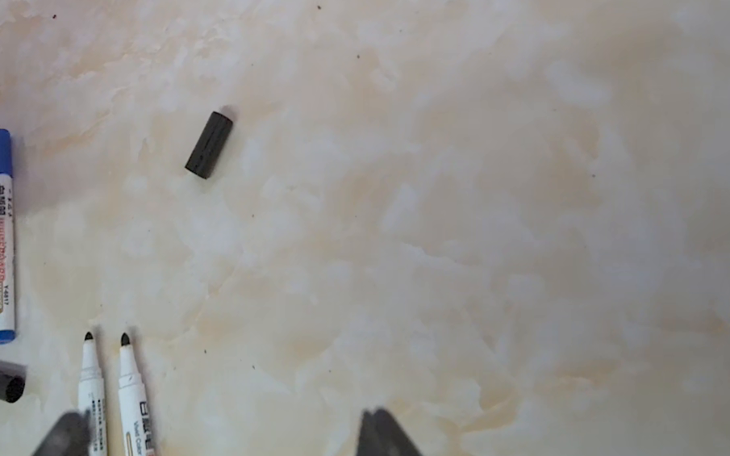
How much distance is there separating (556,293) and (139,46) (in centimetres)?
26.4

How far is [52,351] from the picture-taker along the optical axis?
0.29 meters

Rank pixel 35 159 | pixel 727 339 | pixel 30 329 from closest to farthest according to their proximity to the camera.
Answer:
pixel 727 339 → pixel 30 329 → pixel 35 159

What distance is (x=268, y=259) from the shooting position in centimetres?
27.3

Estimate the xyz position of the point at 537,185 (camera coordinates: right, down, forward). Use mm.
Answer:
(67, -19, 252)

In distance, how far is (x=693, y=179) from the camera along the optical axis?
24.0cm

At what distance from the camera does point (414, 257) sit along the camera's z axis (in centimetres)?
25.8

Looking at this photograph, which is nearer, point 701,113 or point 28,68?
point 701,113

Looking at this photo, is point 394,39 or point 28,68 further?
point 28,68

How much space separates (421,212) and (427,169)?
19mm

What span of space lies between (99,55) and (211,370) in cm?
21.1

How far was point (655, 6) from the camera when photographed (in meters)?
0.25

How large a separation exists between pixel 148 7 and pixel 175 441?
24.6cm

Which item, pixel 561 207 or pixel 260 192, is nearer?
pixel 561 207

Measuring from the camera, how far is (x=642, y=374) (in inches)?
9.17

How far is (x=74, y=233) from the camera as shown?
0.31 meters

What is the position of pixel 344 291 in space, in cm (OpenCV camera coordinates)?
(-1.2, 2.6, 26.2)

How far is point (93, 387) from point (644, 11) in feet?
0.99

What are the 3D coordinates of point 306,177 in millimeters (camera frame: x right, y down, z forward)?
(-30, -24, 277)

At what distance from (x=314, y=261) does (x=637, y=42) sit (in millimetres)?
161

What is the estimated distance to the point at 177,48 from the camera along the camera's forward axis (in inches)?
12.38

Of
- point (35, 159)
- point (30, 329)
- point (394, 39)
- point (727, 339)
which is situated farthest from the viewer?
point (35, 159)

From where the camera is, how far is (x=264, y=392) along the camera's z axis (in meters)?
0.26
